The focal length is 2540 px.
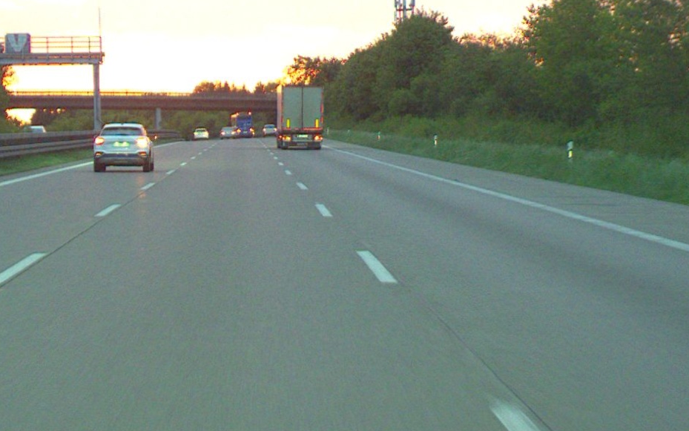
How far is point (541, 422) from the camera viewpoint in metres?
13.0

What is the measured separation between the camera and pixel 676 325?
63.2ft

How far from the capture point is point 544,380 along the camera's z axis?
15.2m

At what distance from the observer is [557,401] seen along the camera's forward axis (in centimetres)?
1409

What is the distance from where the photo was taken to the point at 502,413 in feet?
44.1
